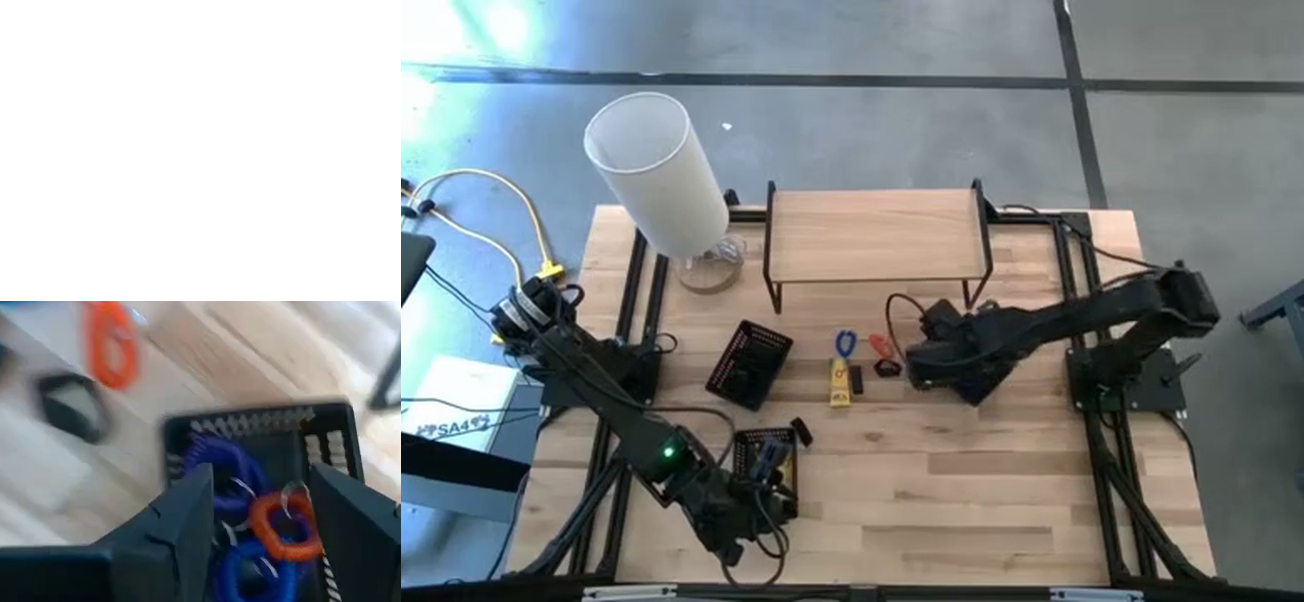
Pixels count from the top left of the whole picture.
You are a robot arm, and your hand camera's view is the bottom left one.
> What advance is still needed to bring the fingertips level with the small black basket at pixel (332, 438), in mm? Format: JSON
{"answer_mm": 97}
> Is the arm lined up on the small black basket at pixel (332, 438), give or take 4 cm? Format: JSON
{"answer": false}
